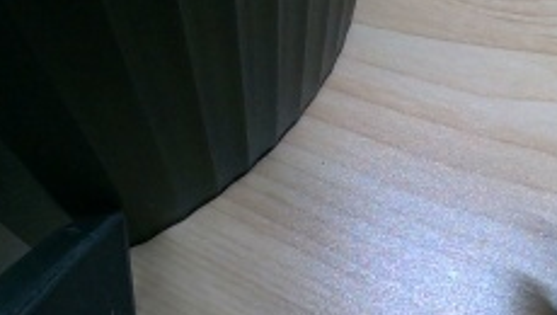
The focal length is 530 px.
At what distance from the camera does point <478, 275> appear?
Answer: 0.103 m
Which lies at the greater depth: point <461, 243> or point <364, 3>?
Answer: Point <364, 3>
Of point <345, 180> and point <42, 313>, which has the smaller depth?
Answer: Point <42, 313>
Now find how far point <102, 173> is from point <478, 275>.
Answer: 0.074 m
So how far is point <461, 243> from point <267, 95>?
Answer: 0.052 m
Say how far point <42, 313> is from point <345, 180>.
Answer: 0.071 m
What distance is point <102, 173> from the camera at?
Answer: 0.073 m
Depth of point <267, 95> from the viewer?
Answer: 0.087 m
